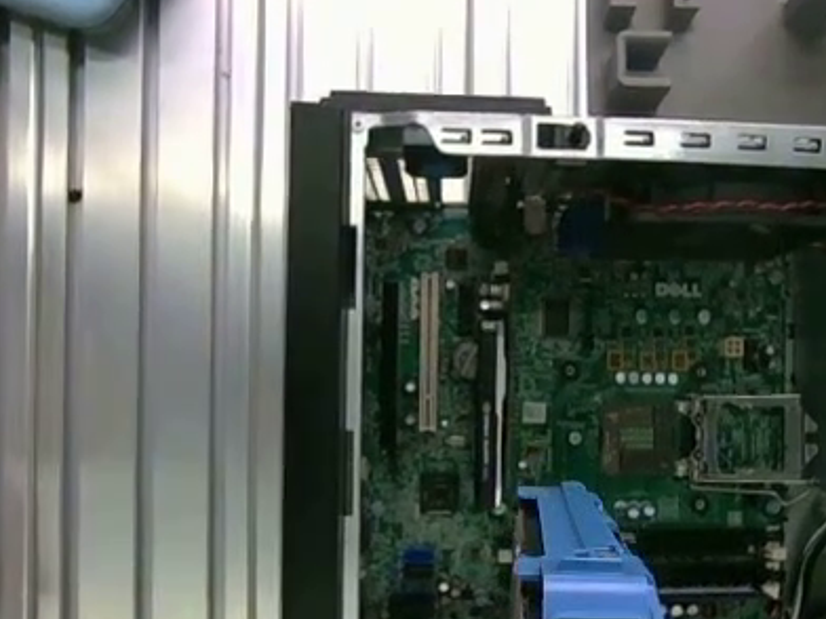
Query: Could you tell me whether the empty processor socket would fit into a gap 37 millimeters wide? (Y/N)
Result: N
